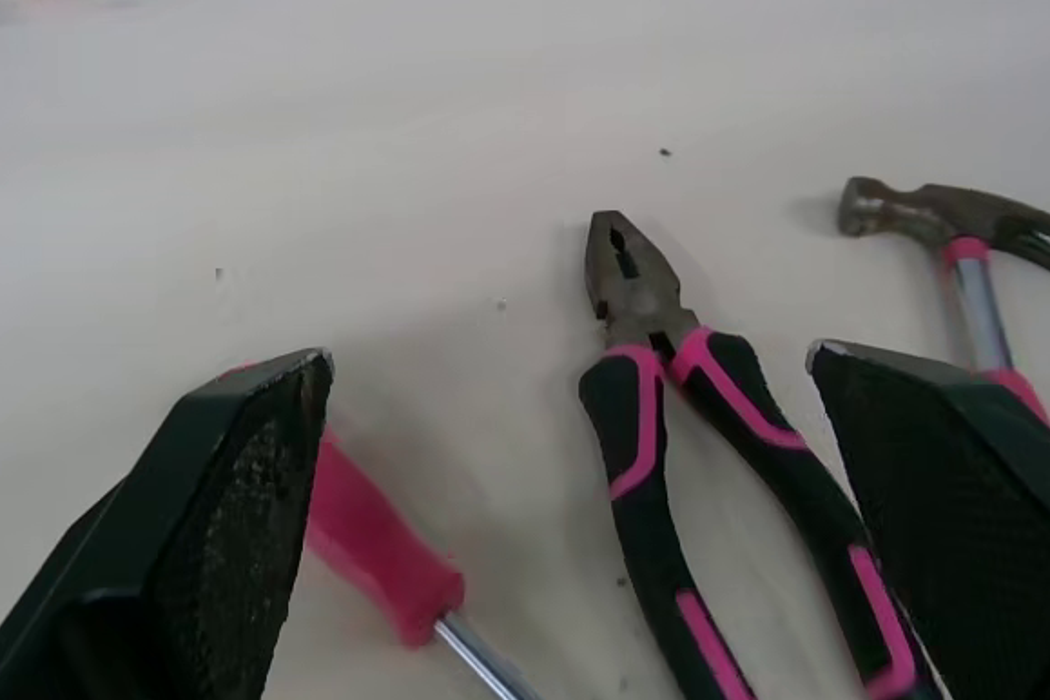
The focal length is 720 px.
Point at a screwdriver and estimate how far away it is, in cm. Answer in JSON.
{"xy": [407, 579], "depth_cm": 14.1}
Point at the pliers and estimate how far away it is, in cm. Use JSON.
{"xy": [657, 341], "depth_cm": 18.4}
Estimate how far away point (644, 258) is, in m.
0.199
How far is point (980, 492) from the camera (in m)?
0.067
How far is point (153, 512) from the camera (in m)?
0.061
